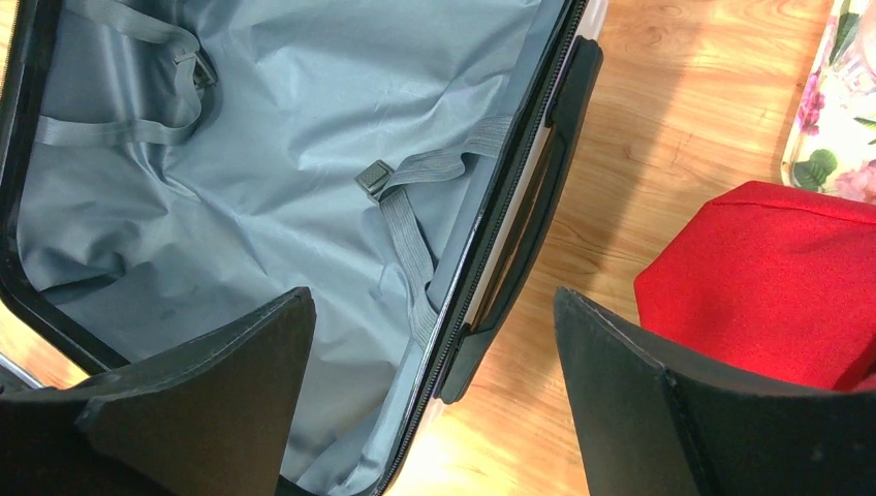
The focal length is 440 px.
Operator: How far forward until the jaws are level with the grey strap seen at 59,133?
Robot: 22.5 centimeters
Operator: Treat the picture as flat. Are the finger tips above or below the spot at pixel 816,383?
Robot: above
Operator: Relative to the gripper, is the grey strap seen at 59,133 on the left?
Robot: yes
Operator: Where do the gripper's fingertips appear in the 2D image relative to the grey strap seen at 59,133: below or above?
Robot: below
